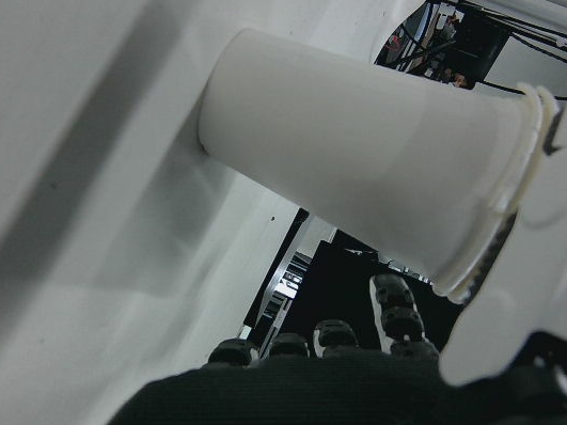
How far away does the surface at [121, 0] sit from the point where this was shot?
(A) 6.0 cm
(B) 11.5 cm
B
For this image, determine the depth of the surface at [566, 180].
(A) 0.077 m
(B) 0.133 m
A
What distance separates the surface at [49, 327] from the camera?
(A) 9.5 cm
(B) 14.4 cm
B
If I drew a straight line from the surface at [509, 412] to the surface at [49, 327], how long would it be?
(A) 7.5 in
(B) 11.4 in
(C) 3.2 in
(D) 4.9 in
D
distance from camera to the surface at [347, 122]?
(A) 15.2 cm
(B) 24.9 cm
A
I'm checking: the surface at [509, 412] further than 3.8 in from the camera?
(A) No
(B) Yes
A
